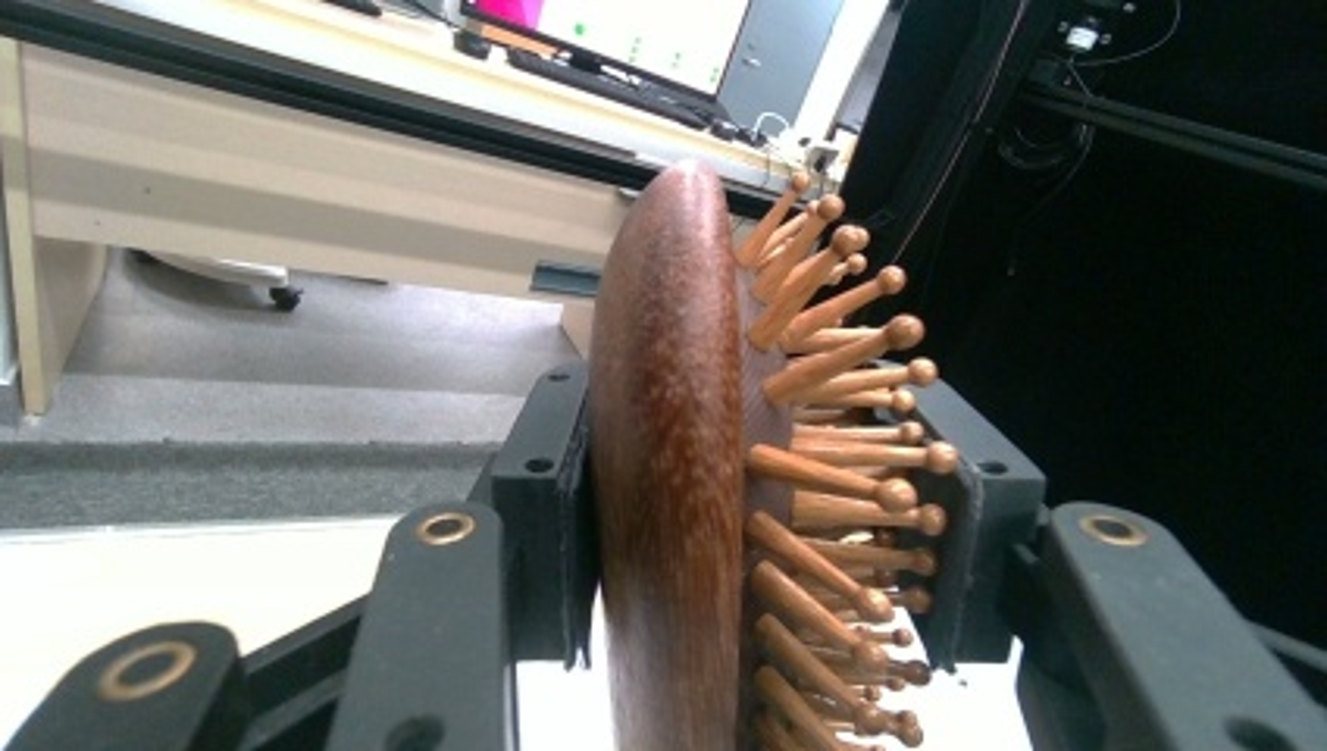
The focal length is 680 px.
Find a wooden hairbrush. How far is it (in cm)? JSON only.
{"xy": [712, 589], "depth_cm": 7.0}
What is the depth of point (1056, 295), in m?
1.214
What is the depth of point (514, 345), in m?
1.892
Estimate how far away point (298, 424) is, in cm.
133.3
